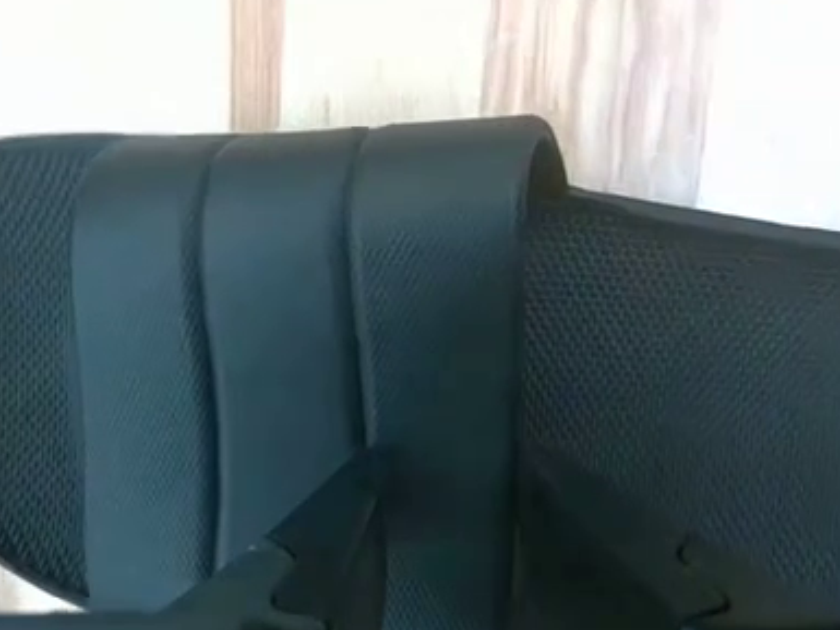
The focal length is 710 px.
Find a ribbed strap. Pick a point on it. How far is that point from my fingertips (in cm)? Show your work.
Where the fingertips would meet: at (457, 468), depth ≈ 10.9 cm
Ribbed strap: at (302, 321), depth ≈ 11.2 cm
Ahead = object depth - fingertip depth = 11.2 - 10.9 = 0.3 cm
Right of the fingertips ≈ -2.4 cm
Down from the fingertips ≈ -2.3 cm
Straight-line distance = √(ahead² + right² + down²) = √(0.3² + (-2.4)² + (-2.3)²) = 3.3 cm
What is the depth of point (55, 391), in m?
0.129
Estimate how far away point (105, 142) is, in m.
0.127
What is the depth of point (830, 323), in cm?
11.5
